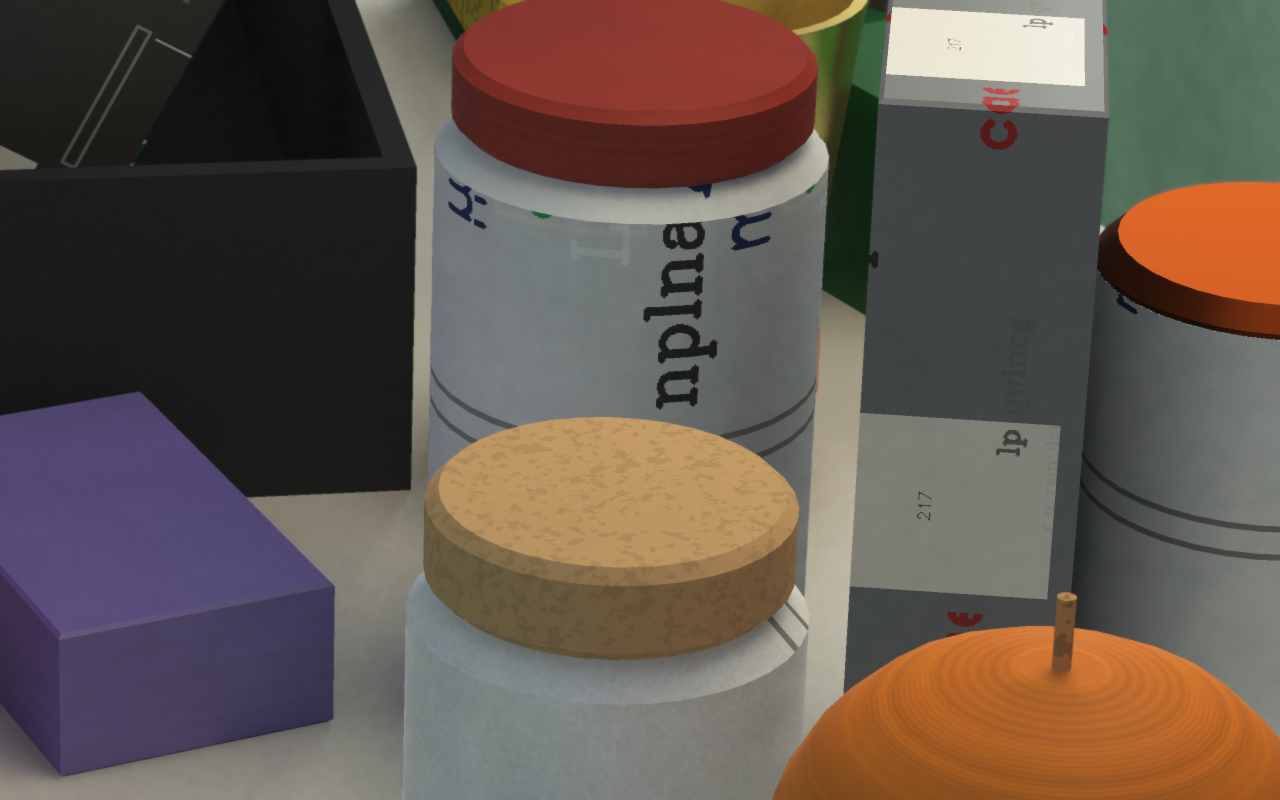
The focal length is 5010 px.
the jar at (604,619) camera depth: 28.5 in
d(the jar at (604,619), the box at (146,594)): 10.1 in
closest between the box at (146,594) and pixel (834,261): The box at (146,594)
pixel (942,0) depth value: 34.0 in
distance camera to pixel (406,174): 41.4 in
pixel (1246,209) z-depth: 36.2 in
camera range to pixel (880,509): 33.5 in
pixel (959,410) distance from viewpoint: 33.1 in
